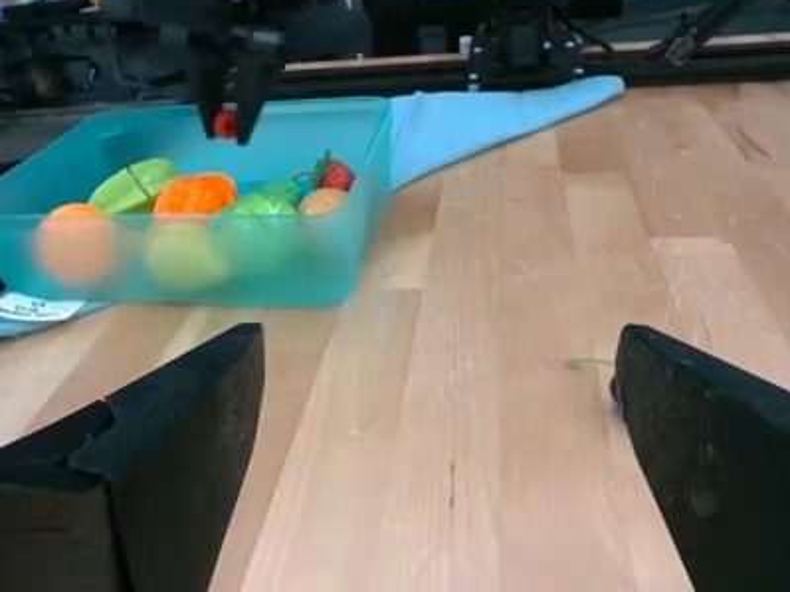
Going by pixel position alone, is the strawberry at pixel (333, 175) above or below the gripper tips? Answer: above
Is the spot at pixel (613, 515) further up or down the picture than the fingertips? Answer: down
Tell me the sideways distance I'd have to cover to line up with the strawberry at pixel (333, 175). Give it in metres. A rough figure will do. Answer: 0.05 left
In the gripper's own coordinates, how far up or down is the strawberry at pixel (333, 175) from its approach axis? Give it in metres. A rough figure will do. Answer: 0.06 down
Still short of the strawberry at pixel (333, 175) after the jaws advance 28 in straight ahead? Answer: no
